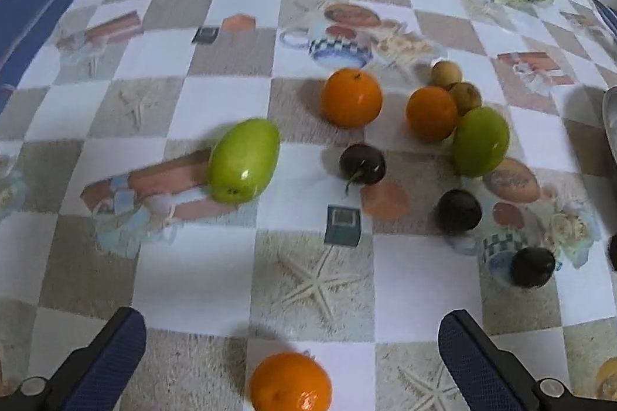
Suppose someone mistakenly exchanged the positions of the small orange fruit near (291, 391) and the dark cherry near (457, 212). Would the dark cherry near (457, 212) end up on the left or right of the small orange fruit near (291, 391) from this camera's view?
Left.

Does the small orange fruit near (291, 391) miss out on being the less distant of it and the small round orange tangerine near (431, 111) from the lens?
No.

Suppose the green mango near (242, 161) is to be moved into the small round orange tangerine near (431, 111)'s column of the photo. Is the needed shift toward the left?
No.

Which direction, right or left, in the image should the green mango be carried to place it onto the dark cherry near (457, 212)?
Right.

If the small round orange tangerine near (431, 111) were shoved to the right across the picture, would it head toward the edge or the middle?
The edge.

